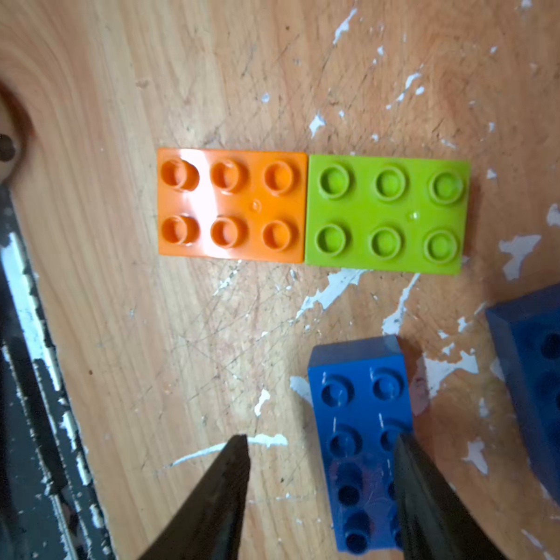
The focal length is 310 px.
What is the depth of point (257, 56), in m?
0.11
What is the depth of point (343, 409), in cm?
10.3
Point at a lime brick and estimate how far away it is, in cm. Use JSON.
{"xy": [386, 206], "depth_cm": 10.0}
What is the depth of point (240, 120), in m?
0.12
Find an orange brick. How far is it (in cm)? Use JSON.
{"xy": [230, 197], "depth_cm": 10.5}
